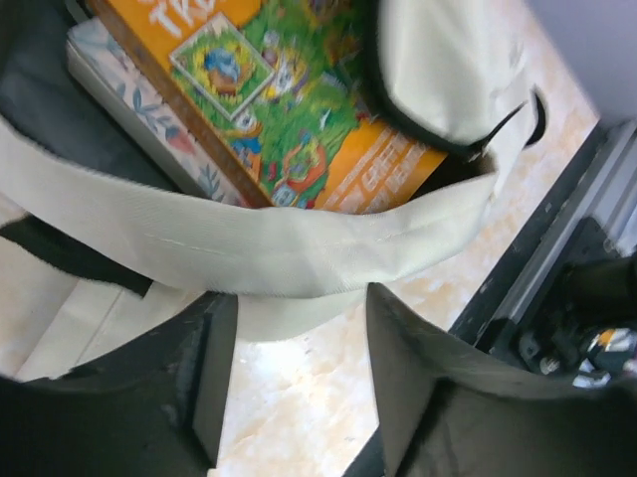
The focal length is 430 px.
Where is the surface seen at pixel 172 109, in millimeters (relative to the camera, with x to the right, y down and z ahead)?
(-71, -63, 206)

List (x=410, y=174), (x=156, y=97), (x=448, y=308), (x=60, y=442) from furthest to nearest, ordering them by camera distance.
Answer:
(x=448, y=308), (x=410, y=174), (x=156, y=97), (x=60, y=442)

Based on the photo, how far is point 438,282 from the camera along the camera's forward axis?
34.6 cm

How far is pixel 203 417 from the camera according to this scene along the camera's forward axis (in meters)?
0.096

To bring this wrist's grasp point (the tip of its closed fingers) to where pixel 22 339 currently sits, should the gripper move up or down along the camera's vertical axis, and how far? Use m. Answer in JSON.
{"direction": "down", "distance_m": 0.030}

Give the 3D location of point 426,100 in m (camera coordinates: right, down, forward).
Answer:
(0.056, -0.072, 0.227)

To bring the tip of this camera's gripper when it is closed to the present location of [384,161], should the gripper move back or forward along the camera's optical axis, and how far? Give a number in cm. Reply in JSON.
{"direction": "forward", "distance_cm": 9.7}

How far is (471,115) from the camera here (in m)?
0.233

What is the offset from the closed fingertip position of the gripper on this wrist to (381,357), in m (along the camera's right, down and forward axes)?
(0.024, 0.012, -0.035)

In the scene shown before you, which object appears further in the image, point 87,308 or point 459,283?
point 459,283

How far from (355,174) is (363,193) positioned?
0.037ft

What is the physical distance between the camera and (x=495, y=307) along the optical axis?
0.378 meters

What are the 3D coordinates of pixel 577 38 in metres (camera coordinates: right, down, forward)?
(0.331, -0.256, 0.560)

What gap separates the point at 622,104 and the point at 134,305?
2.127 ft

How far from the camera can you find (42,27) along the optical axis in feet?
0.714

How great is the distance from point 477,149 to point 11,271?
10.24 inches

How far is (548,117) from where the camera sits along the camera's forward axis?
18.98 inches

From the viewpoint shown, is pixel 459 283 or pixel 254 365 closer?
pixel 254 365

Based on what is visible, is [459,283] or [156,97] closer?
[156,97]

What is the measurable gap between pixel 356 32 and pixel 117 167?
6.07 inches

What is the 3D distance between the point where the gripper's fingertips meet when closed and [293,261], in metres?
0.022

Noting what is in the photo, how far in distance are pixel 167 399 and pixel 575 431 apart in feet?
0.190

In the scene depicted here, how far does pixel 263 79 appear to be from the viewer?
21.4 centimetres

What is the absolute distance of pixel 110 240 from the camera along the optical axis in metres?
0.150

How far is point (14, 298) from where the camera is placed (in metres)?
0.205

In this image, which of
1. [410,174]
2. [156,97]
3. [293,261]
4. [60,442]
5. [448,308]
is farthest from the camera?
[448,308]

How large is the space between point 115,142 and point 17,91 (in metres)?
0.051
